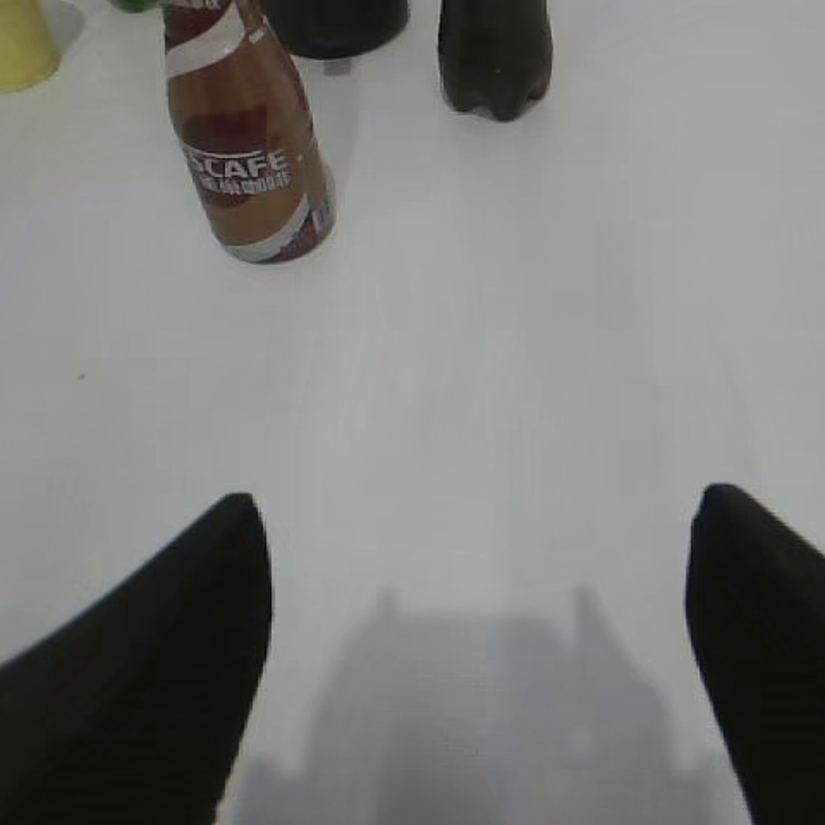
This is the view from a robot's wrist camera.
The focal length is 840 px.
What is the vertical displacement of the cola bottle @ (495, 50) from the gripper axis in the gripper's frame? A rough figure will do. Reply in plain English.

Target offset 5 cm up.

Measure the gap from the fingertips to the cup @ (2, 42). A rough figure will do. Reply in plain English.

It measures 44 cm.

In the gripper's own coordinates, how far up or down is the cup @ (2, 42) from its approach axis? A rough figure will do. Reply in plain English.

You'd move 5 cm up.

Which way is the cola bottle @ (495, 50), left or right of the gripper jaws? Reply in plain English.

Easy: right.

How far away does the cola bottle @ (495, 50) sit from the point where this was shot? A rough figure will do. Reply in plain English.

Estimated at 39 cm.

